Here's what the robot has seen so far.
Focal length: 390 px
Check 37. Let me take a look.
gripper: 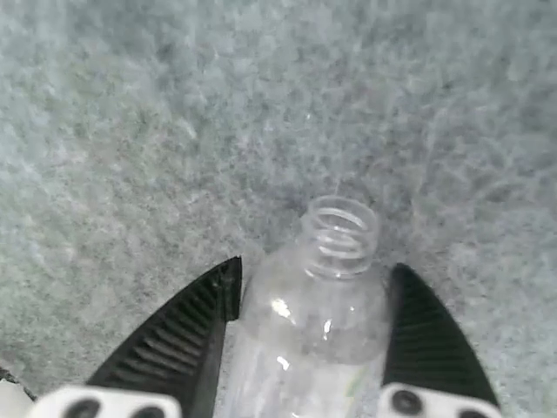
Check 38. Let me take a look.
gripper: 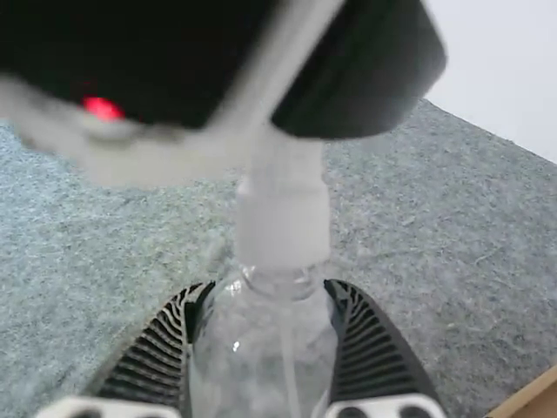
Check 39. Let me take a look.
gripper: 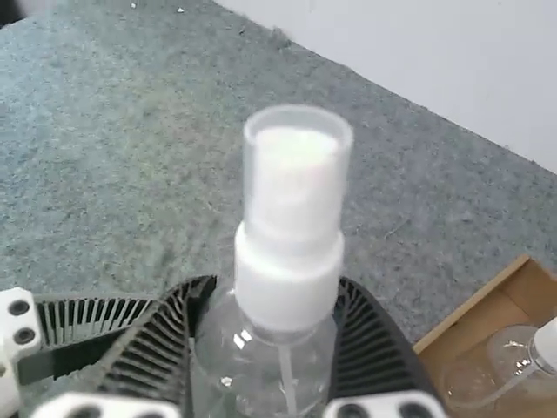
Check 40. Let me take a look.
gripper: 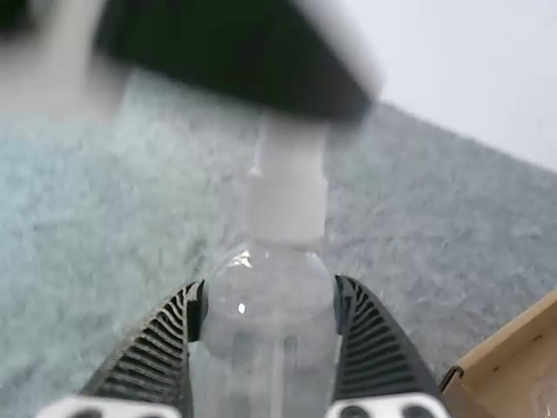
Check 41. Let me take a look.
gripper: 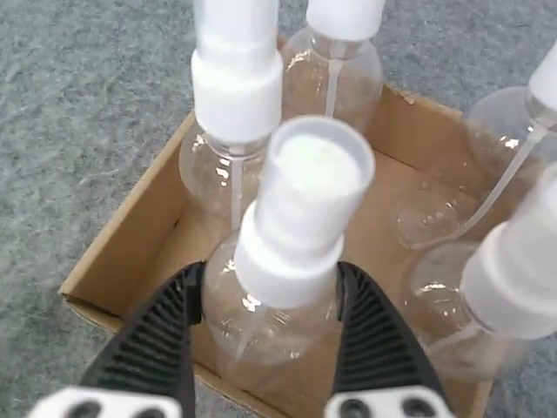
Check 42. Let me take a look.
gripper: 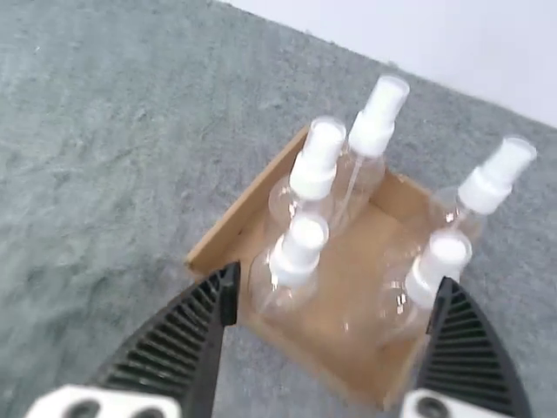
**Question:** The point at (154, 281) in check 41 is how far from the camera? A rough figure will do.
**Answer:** Close to 0.20m.

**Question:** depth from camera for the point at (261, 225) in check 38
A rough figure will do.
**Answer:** About 0.10m from the camera.

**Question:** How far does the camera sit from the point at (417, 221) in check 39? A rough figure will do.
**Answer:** The point at (417, 221) in check 39 sits about 0.43m away.

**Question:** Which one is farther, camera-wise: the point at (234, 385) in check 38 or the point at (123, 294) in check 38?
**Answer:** The farther one is the point at (123, 294) in check 38.

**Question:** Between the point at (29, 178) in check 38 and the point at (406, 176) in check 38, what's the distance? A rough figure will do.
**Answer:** ~0.32m

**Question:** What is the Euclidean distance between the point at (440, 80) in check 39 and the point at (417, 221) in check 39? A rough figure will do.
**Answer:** 0.22m or so.

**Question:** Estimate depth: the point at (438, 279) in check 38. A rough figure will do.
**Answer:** Looks like 0.27m.

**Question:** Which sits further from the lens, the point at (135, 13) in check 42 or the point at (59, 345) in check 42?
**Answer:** The point at (135, 13) in check 42 is further away.

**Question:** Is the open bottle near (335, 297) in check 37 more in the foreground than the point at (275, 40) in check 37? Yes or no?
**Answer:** no

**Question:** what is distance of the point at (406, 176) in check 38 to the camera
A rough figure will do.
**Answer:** I'd say 0.35m.

